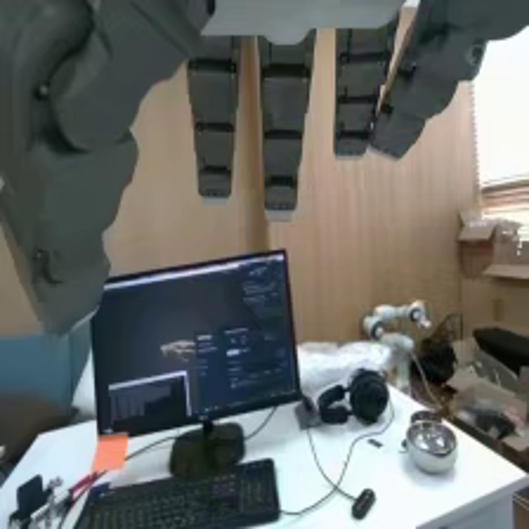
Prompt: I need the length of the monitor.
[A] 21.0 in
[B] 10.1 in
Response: A

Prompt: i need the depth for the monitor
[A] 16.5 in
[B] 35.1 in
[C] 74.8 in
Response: B

